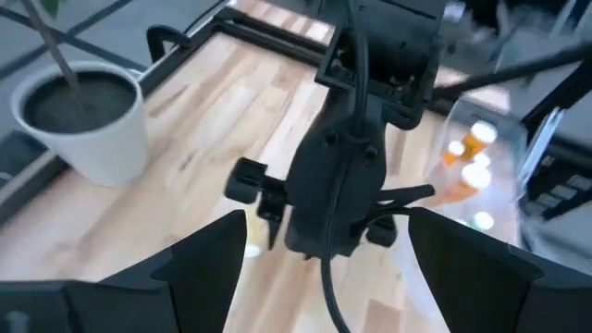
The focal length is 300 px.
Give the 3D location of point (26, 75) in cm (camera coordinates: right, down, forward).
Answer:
(-149.4, -51.7, 162.7)

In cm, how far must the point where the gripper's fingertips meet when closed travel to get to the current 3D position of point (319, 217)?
11.6

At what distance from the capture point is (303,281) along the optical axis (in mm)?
422

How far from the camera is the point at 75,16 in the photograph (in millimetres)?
1993

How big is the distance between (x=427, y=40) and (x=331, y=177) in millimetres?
121

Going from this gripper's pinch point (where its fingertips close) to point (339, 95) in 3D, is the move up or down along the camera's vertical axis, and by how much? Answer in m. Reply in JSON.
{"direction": "up", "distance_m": 0.070}

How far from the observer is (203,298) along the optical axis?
0.235 feet

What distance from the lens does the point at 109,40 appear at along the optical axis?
1.92m

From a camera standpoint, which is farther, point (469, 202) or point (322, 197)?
point (469, 202)

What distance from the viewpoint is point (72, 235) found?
404 mm

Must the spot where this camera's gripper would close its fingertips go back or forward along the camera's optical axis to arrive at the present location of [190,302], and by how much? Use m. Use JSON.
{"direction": "back", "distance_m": 0.044}

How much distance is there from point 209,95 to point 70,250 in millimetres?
346

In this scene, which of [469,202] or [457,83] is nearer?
[469,202]

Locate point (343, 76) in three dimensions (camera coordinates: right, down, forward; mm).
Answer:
(33, -68, 218)

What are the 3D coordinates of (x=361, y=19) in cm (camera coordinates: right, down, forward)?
(4.4, -10.7, 21.3)

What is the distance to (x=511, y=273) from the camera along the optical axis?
61 mm

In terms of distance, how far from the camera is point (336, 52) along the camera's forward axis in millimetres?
225

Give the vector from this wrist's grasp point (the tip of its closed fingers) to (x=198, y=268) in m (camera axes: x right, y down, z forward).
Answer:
(-0.033, 0.004, -0.041)

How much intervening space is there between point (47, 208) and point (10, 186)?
59 mm

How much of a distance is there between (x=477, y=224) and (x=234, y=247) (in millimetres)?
470

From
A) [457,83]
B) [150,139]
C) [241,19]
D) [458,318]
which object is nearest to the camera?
[458,318]

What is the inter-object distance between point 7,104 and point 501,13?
3061 mm

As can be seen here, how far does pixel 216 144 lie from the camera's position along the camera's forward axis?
530 millimetres

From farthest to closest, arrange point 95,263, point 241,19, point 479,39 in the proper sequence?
point 479,39 > point 241,19 > point 95,263

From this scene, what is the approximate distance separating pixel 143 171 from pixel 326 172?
1.280 feet

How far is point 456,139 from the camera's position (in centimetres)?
62.1

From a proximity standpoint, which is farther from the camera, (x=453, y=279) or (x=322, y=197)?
(x=322, y=197)
